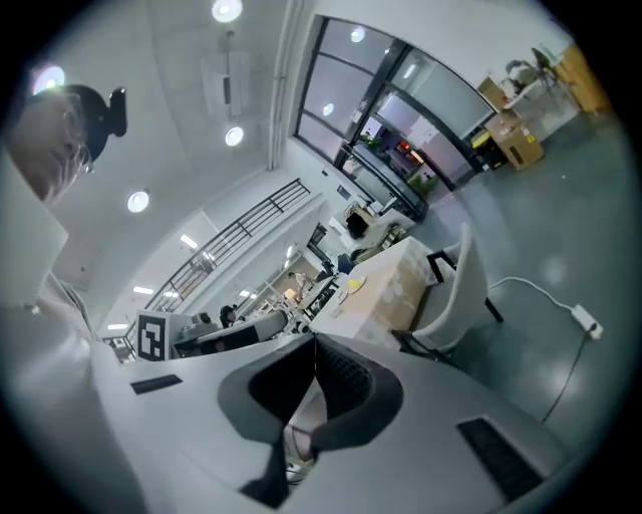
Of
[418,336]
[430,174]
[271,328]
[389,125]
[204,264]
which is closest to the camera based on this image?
[271,328]

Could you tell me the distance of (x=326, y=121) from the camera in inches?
128.60

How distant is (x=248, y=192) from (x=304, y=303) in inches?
173.43

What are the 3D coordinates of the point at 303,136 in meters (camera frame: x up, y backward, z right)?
(4.035, -4.107, -0.447)

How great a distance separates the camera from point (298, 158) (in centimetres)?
439.9

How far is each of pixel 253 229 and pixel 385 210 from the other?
3741mm

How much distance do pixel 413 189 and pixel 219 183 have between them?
6.044 m

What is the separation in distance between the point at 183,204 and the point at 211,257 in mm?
2281

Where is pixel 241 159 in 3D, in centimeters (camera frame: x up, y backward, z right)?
(374.1, -465.5, -280.8)

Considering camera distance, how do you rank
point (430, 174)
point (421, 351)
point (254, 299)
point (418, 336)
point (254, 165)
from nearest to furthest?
point (418, 336) → point (421, 351) → point (430, 174) → point (254, 165) → point (254, 299)

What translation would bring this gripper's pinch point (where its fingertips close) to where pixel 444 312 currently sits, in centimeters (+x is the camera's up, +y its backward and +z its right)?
(-10.2, -25.0, 38.4)

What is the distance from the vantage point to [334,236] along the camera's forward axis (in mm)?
5660

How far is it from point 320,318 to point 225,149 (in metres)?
5.822

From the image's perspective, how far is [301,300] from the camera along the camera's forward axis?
9.657 feet

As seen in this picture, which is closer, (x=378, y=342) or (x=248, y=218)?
(x=378, y=342)

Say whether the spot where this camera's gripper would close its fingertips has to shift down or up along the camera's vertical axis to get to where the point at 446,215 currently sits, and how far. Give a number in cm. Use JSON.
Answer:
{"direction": "up", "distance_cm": 83.7}

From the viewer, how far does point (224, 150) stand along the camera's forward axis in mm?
3883

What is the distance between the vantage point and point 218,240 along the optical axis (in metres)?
4.062

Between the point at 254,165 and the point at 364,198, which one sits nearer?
the point at 364,198

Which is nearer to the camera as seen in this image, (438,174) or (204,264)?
(438,174)

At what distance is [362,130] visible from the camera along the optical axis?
282.7cm

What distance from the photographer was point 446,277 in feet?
2.487

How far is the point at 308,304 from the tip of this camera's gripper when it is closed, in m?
2.172

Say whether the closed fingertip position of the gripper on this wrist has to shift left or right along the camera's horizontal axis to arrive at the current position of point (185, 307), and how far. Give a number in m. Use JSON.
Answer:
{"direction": "left", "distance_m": 3.207}

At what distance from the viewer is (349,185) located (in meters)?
4.039

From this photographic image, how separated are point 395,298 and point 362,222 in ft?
13.857

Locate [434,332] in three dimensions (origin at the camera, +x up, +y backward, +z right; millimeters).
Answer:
(-228, -379, 370)
